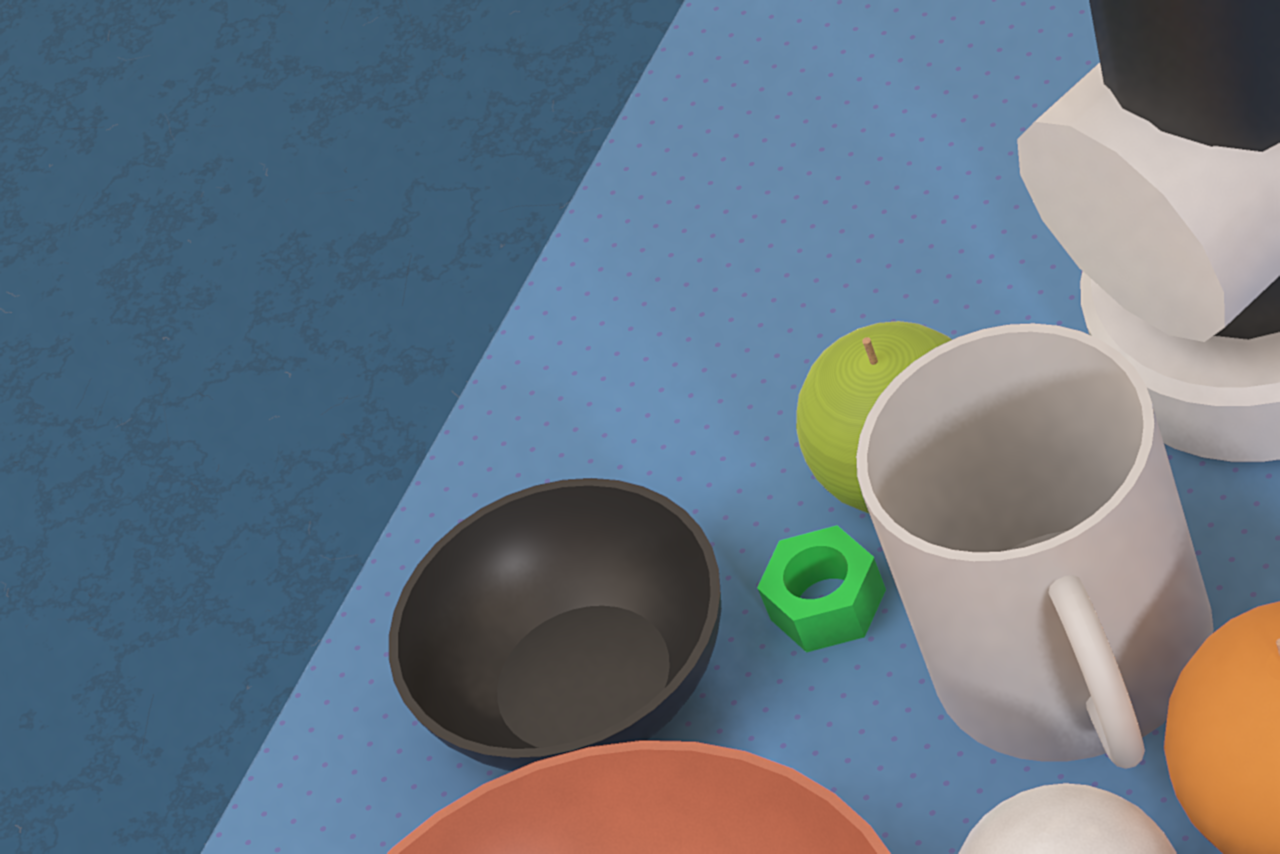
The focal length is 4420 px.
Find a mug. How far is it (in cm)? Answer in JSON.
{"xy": [1023, 477], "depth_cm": 133.0}
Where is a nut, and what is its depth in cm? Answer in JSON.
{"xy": [811, 568], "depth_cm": 136.3}
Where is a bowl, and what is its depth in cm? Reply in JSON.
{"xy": [557, 622], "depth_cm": 138.1}
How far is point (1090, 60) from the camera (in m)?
1.48
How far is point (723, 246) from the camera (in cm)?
147.0
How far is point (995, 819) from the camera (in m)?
1.22
